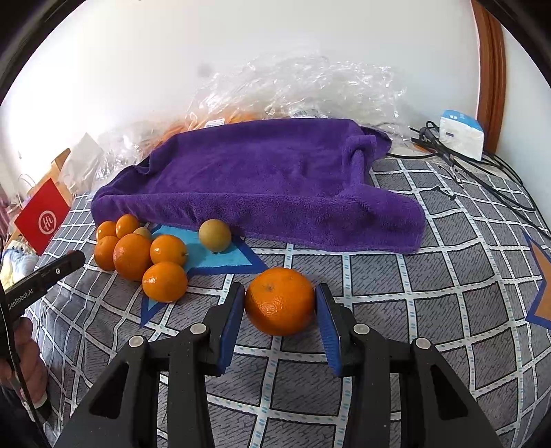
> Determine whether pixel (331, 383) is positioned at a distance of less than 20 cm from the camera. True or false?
true
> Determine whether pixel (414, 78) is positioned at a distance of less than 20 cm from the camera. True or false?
false
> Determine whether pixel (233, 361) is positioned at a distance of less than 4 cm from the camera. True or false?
false
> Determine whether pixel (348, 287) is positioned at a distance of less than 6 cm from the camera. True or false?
false
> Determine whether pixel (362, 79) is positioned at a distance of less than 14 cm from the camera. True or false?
false
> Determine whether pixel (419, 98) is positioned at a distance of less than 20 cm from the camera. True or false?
false
